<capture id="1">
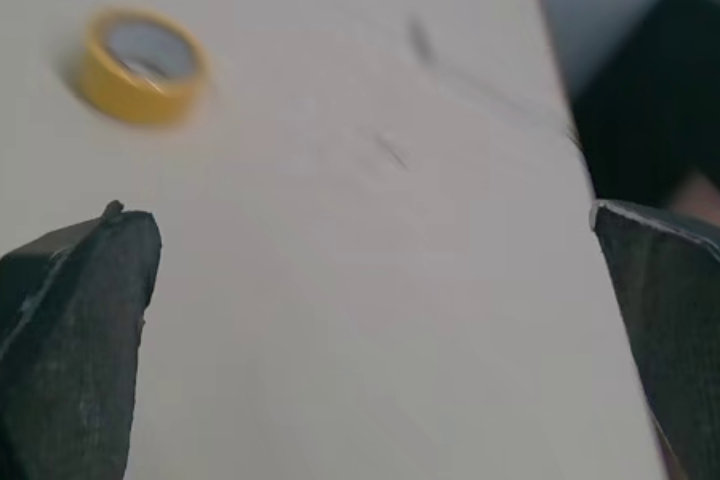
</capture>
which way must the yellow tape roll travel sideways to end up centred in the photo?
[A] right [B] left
A
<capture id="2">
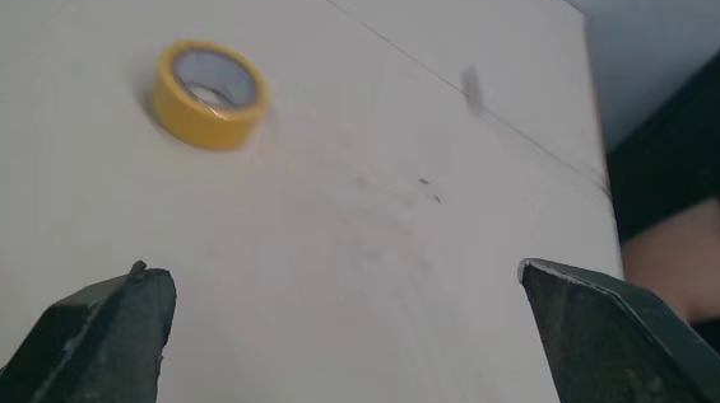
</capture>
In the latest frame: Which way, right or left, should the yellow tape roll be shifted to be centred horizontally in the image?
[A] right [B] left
A
